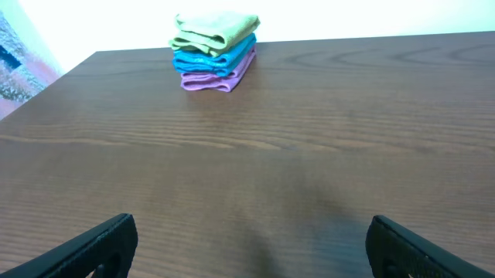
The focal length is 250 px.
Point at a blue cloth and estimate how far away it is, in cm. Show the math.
Pixel: (191, 61)
Edges: (175, 69), (246, 53)
Apparent size = sqrt((246 - 175)^2 + (69 - 53)^2) = 73 px
Real size ≈ 13.1 cm
Depth = focal length * real size / apparent size = 250 * 13.1 / 73 = 44.9 cm
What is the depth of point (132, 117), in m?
0.417
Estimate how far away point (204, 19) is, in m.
0.417
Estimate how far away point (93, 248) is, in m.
0.071
